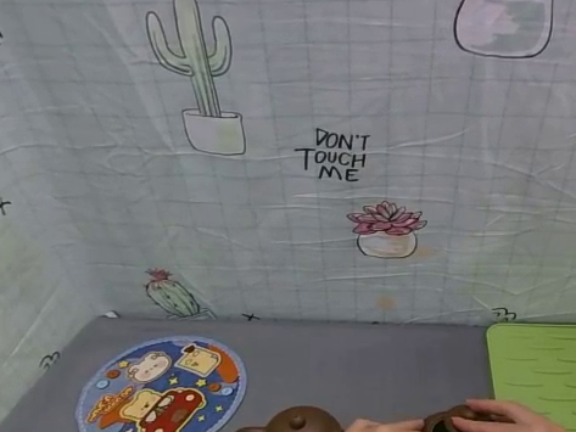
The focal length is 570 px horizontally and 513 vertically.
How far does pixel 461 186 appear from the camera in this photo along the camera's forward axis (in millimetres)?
567

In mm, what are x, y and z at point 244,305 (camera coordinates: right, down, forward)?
(-55, 127, 739)

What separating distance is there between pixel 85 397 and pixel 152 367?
7.8 centimetres

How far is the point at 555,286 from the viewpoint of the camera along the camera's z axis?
62.4cm

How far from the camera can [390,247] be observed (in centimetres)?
63.1

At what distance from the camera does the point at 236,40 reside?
1.718 feet

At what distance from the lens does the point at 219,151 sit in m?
0.59

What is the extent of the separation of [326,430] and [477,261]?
26.4cm

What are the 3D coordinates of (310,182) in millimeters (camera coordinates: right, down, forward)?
(24, -37, 597)

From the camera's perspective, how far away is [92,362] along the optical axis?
70.0 centimetres

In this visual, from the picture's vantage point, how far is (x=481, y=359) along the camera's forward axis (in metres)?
0.62

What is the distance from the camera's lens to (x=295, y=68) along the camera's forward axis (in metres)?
0.53

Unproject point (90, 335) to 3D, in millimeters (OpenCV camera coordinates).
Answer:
(-246, 169, 750)

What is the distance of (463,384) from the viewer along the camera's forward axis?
0.59 metres
